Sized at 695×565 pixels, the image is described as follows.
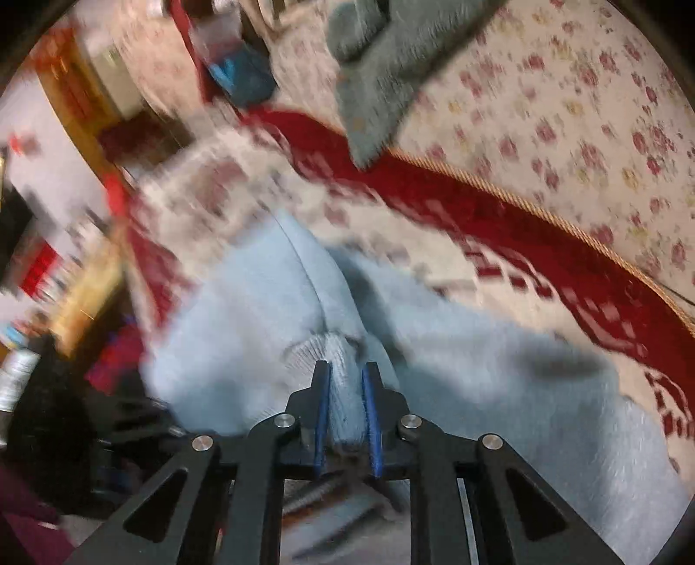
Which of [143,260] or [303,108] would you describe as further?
[303,108]

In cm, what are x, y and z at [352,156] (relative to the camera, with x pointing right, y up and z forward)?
(1.6, 25.4, 42.8)

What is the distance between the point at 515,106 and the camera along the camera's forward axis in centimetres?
21.8

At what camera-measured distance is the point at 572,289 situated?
20.3cm

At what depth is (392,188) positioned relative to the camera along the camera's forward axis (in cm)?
38.9

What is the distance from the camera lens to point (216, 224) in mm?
450

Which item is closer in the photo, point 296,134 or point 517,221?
point 517,221

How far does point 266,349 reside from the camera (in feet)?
0.440

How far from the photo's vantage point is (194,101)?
936 mm

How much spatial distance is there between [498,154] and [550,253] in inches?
5.52

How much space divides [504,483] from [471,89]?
42.0cm

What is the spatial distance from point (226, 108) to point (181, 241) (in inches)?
42.46

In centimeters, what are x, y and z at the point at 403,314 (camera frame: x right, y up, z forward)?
(4.1, -1.1, 17.8)

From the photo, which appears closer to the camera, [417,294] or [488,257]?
[417,294]

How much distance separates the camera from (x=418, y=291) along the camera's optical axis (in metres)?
0.187

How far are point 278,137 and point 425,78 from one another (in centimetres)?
32.7

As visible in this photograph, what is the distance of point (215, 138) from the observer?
0.552m

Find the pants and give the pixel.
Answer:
(500, 391)
